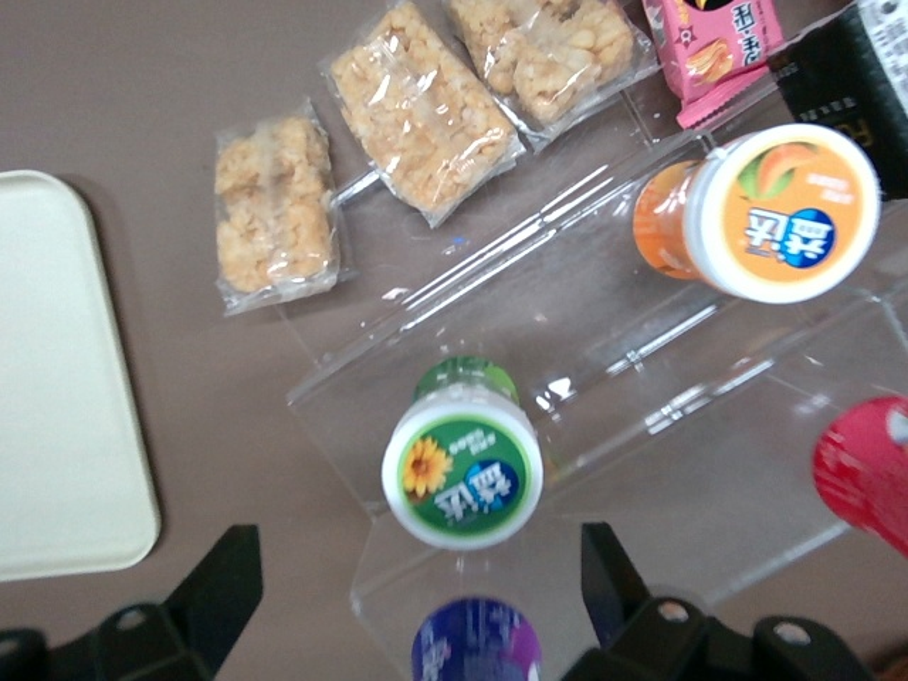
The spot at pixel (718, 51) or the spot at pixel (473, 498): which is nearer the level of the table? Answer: the spot at pixel (718, 51)
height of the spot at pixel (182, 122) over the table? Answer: 0.0 in
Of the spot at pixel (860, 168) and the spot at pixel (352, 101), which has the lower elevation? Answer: the spot at pixel (352, 101)
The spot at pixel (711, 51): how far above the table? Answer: 2.6 in
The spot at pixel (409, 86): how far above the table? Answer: 1.4 in
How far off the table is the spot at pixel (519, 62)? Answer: 1.7 in
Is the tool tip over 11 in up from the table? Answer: no
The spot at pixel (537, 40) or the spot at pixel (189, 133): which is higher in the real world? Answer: the spot at pixel (537, 40)
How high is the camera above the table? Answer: 13.6 in
